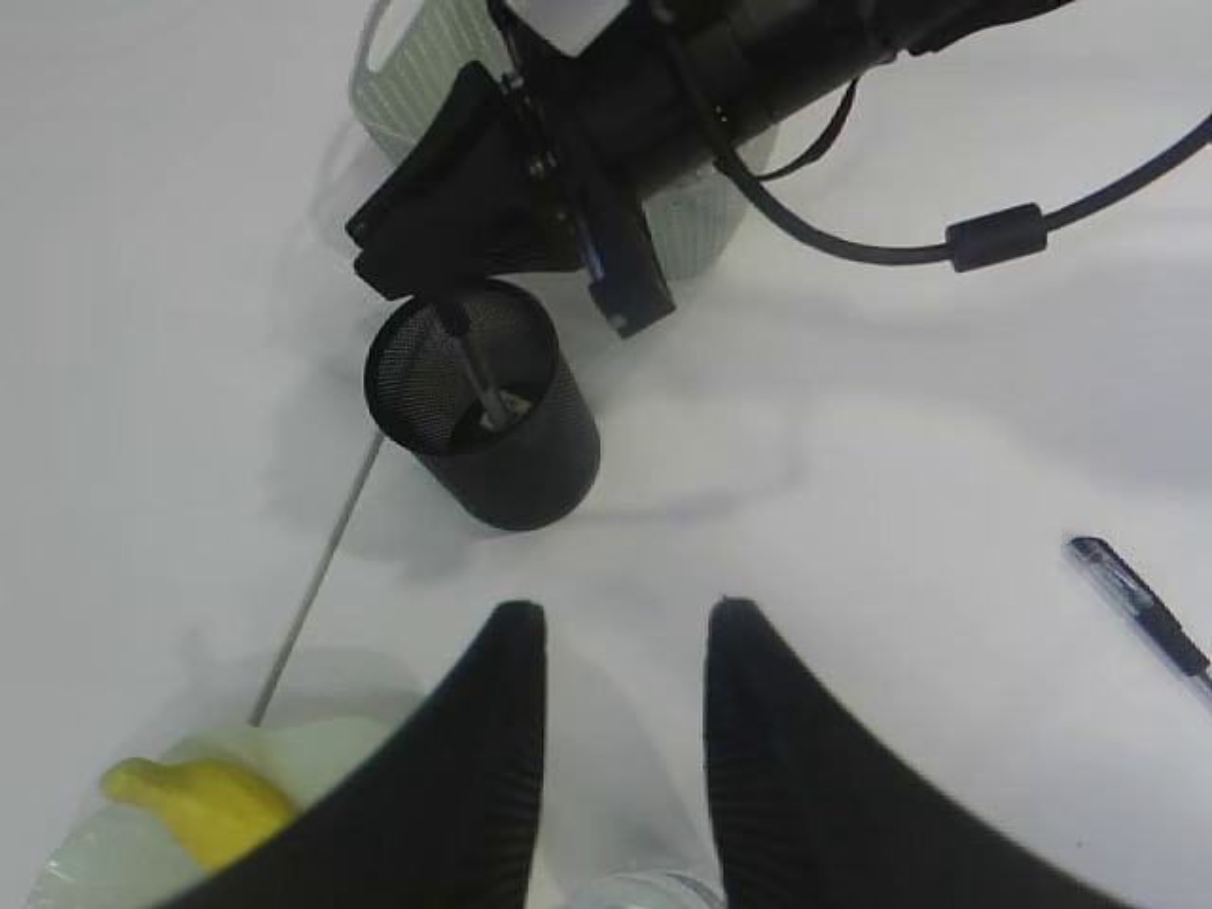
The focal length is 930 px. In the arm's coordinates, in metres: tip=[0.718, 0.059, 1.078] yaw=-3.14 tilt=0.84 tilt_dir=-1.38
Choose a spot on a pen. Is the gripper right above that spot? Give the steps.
Pen: pixel (1105, 567)
Where the gripper would land: (765, 813)
Offset right in the picture ≈ 0.148 m
Offset up in the picture ≈ 0.097 m
Picture right, in the arm's axes = (cos(yaw), sin(yaw)) = (cos(-3.14), sin(-3.14)) = (-1.000, -0.002)
Picture up, in the arm's axes = (-sin(yaw), cos(yaw)) = (0.002, -1.000)
Move = offset right × picture right + offset up × picture up = 0.148 × (-1.000, -0.002) + 0.097 × (0.002, -1.000) = (-0.148, -0.097) m
Goal = tip + move = (0.718, 0.059) + (-0.148, -0.097) = (0.570, -0.038) m
Distance to move = √((-0.148)² + (-0.097)²) = 0.177 m
Lined up (within 0.02 m)? 0.177 ≥ 0.02, so no
